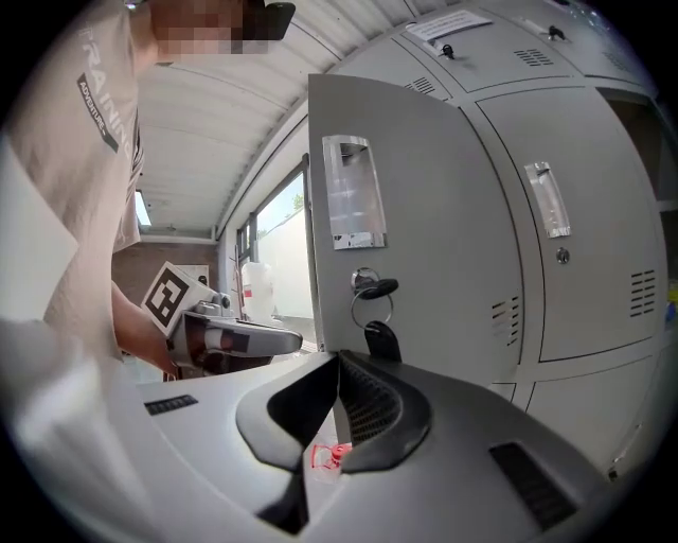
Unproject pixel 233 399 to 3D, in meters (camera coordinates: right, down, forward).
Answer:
(-0.041, 0.050, 0.046)

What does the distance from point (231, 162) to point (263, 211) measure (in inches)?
38.30

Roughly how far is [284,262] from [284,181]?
3.728ft

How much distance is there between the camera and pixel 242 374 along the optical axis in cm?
6.7

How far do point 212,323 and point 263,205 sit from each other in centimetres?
289.8

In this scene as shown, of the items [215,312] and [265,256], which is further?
[265,256]

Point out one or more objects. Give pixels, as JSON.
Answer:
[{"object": "open door", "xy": [424, 222]}, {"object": "key", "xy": [373, 288]}]

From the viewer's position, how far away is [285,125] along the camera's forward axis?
1249mm

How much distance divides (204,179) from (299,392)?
3117 mm

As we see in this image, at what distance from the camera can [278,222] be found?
2193 millimetres

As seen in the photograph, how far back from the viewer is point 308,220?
148.3 cm

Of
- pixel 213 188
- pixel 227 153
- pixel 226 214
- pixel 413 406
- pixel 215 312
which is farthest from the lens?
pixel 226 214

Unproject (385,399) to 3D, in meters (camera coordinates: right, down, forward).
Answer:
(0.021, 0.059, 0.061)

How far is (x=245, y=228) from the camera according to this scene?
3144 millimetres

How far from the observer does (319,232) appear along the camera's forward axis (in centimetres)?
12.1

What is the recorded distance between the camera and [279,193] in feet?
7.097

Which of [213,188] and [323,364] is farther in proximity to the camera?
[213,188]

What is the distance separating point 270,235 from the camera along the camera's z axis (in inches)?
92.44
